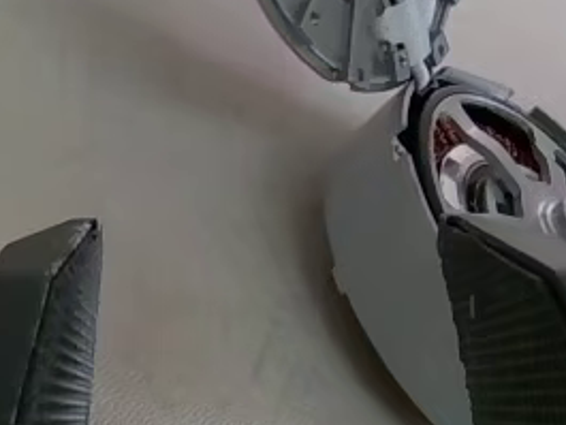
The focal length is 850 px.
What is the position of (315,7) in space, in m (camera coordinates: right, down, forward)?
(0.006, -0.038, 0.157)

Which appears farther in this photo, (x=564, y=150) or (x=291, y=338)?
(x=564, y=150)

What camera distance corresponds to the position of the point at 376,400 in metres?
0.165

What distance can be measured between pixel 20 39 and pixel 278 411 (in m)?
0.085

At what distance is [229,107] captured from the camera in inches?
7.49

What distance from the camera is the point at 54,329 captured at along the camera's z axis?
8.4 centimetres

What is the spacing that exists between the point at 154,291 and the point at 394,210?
1.90 inches

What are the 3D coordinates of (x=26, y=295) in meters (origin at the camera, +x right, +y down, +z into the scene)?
(-0.026, 0.009, 0.085)

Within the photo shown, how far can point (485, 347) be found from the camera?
97mm

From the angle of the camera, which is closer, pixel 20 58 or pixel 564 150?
pixel 20 58

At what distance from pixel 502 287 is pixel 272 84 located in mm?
126

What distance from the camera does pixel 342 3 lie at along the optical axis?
16.4 centimetres

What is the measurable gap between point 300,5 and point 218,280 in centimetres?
5.3

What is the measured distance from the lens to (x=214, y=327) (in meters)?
0.149

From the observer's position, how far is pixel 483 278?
3.78 inches

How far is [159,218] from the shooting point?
0.157 meters

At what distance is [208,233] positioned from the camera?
162mm

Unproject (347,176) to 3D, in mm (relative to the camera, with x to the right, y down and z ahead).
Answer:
(13, -7, 177)

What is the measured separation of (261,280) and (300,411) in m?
0.026

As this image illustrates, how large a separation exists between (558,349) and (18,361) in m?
0.047
